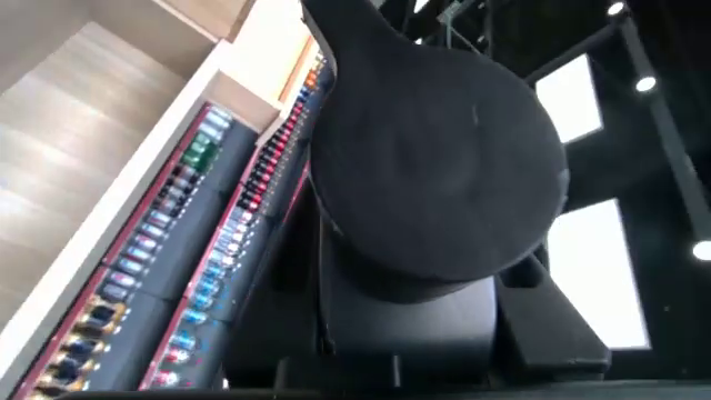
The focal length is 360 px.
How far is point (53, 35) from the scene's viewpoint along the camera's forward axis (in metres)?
0.656

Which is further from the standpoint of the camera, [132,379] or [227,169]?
[227,169]

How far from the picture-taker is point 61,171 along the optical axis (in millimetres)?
612

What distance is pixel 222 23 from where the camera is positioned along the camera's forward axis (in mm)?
718

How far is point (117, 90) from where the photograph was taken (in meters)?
0.717

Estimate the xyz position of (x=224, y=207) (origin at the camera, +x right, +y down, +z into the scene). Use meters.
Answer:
(-0.303, 0.020, 0.838)

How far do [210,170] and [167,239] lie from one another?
190 millimetres

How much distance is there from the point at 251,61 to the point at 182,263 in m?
0.570

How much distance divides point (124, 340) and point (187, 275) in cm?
15.5

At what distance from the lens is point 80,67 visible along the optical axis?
0.691 m

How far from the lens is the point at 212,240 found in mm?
790

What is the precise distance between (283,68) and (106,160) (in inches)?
21.98

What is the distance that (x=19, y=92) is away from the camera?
2.026ft

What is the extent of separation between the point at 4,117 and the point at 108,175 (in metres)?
0.171

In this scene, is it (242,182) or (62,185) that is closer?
(62,185)

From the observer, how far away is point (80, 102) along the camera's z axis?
0.669m

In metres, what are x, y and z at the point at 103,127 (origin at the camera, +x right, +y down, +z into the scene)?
(-0.477, -0.135, 0.677)

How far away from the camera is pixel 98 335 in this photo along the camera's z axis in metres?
0.632

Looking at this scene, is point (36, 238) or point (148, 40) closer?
point (36, 238)

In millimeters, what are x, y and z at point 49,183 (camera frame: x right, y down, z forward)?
(-511, -24, 595)
